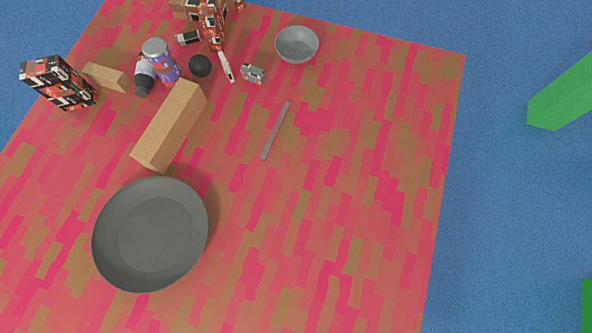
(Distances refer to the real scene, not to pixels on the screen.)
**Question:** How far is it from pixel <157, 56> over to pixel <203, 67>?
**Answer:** 11.4 centimetres

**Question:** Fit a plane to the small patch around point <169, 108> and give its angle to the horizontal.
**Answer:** 0°

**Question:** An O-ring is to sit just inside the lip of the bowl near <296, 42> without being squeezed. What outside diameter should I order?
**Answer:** 10.8 centimetres

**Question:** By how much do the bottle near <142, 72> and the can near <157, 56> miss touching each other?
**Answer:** 2.1 centimetres

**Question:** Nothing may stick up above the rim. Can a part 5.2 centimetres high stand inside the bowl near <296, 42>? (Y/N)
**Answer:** N

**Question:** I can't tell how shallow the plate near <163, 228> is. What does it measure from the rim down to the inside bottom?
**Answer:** 2.7 centimetres

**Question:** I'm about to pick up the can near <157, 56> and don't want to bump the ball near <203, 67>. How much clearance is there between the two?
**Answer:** 1.7 centimetres

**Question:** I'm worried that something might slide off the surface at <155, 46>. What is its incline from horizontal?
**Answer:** 0°

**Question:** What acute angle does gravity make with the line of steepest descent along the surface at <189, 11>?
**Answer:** 0°

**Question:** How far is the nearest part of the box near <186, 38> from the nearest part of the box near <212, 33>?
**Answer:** 2.7 centimetres

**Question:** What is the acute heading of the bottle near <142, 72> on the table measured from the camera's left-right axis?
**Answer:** 90°

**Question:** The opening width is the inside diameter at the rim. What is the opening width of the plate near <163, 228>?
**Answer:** 23.3 centimetres

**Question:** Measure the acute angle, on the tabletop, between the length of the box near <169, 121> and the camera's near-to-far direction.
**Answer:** 25°

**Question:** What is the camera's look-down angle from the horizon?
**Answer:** 70°

